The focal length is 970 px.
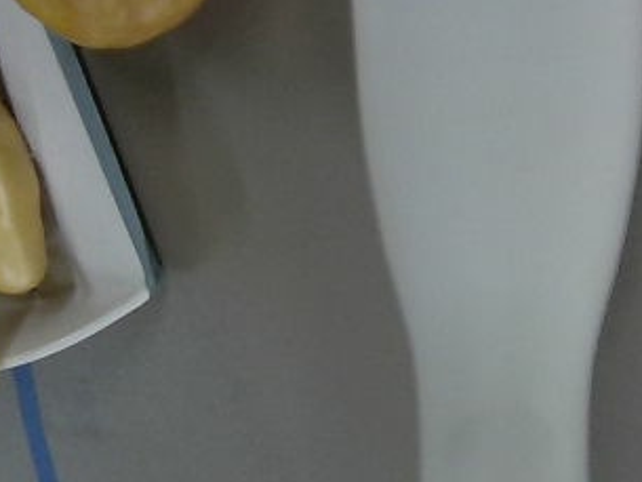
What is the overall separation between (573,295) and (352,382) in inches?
6.03

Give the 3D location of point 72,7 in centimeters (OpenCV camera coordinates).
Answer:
(-5.6, -5.4, 23.0)

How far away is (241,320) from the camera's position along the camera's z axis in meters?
0.29

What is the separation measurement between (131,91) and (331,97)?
66 millimetres

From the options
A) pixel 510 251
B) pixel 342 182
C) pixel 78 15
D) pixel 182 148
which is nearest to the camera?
pixel 510 251

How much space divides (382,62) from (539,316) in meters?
0.04

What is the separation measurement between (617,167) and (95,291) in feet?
0.67

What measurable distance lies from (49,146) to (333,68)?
0.10 meters

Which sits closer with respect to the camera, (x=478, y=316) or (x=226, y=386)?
(x=478, y=316)

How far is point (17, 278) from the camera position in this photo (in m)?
0.29

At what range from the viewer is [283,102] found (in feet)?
0.84

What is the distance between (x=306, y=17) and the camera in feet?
0.80

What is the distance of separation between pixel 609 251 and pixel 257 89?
0.14m

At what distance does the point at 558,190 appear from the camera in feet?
0.41

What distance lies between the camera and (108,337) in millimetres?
324

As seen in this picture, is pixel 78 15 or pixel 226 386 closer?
pixel 78 15

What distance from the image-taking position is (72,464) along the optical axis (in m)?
0.36

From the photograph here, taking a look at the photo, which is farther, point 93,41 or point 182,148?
point 182,148

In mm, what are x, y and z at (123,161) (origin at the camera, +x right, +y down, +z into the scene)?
(-58, -24, 294)

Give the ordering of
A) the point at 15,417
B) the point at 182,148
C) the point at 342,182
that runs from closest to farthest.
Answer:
the point at 342,182 < the point at 182,148 < the point at 15,417

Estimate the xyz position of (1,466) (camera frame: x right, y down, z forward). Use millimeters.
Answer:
(-119, 85, 379)

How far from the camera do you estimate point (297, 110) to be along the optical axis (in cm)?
25.5

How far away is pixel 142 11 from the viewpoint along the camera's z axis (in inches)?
8.93
